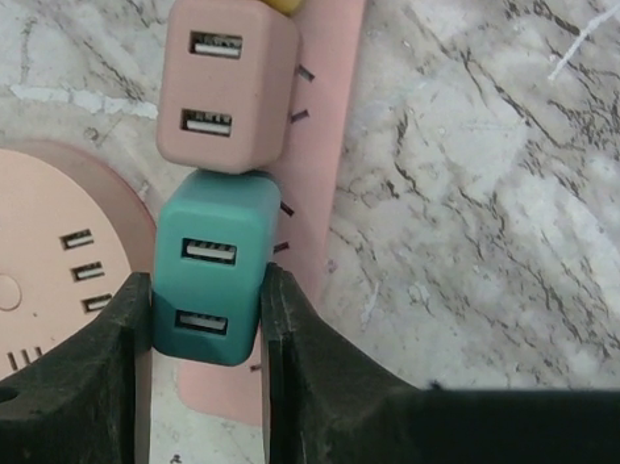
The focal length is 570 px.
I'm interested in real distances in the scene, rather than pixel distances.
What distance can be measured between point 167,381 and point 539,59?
0.590 feet

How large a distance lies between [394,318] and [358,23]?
10.5 cm

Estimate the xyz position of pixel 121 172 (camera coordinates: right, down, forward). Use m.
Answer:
(-0.073, -0.023, 0.214)

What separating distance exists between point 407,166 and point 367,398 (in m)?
0.138

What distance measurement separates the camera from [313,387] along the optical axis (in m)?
0.076

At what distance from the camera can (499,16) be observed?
0.615 feet

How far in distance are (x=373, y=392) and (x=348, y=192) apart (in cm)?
13.5

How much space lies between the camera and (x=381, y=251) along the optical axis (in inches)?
8.20

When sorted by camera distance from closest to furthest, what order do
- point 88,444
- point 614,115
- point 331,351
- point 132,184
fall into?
point 88,444 → point 331,351 → point 614,115 → point 132,184

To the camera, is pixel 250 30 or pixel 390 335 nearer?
pixel 250 30

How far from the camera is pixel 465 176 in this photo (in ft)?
0.655

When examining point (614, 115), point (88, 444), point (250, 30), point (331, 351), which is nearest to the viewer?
point (88, 444)

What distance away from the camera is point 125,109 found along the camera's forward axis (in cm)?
20.8

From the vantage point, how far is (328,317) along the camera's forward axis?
21.6cm

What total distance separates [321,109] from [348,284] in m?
0.070

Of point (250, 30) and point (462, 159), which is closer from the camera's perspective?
point (250, 30)

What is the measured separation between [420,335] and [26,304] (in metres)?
0.144

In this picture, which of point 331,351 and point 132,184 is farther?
point 132,184

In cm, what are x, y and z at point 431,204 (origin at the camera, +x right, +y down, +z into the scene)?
(4.1, -1.0, 20.3)

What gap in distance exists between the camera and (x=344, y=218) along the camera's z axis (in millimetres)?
208

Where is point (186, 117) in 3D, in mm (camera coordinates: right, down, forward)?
(-30, -28, 134)

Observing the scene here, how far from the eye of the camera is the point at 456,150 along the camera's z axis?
19.8 centimetres

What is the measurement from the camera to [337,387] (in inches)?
3.01
